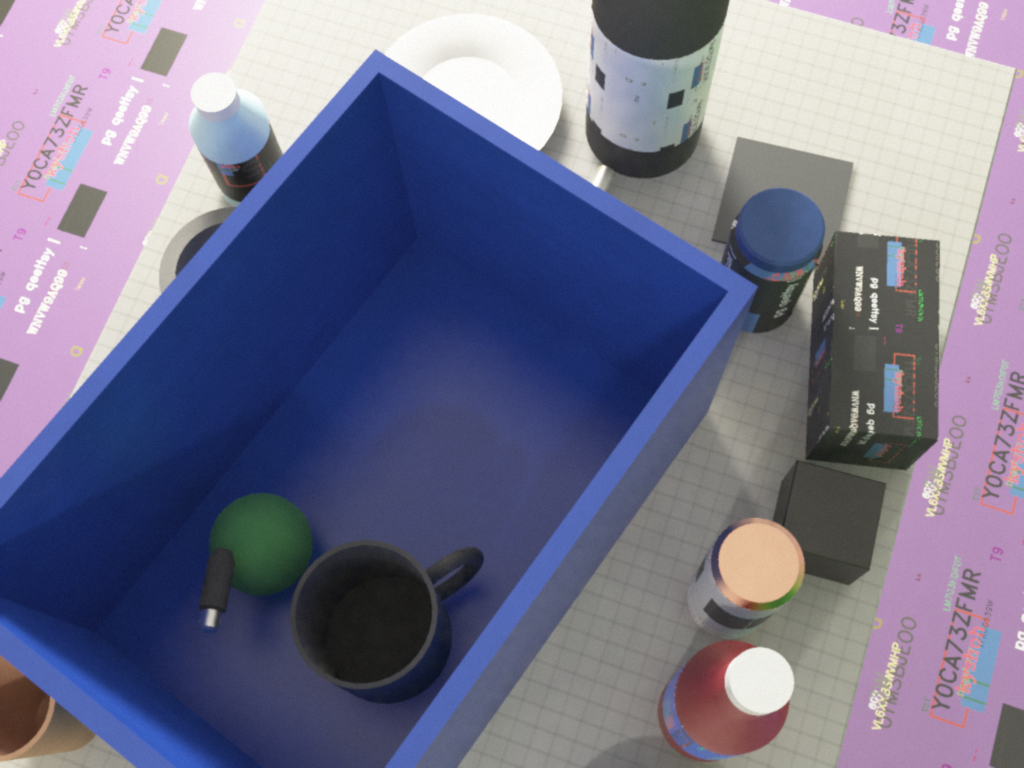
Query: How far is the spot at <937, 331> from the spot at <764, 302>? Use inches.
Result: 4.4 inches
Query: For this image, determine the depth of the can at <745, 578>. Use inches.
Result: 27.0 inches
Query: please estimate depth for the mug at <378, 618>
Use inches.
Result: 31.9 inches
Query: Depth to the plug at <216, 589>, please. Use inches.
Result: 29.3 inches
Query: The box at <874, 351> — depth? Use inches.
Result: 31.1 inches
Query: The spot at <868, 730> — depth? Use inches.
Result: 54.6 inches
